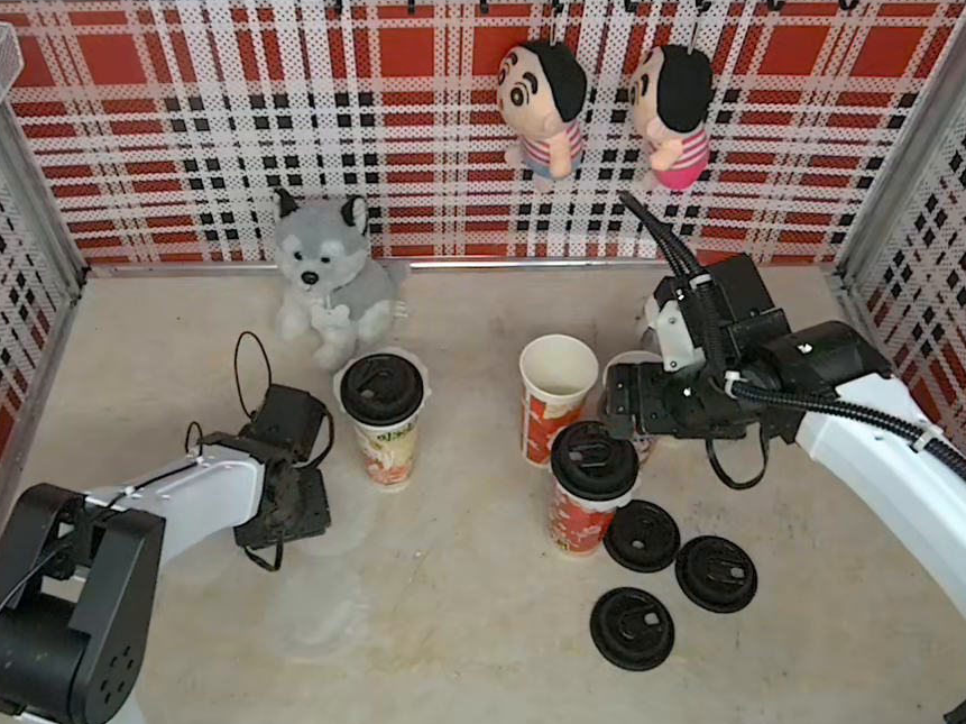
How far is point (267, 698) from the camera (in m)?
0.842
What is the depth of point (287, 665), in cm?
86.3
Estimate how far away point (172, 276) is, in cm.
126.6
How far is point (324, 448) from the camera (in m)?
0.846
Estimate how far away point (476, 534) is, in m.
0.954
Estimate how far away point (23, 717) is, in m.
0.511
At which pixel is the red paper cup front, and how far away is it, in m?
(579, 532), 0.875 m
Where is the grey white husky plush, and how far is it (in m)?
(337, 292), 1.040 m
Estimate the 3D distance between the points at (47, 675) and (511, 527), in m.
0.597
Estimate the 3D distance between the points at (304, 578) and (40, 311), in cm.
59.6
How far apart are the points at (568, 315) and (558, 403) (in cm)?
30.0
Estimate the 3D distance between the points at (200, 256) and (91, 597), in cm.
86.5
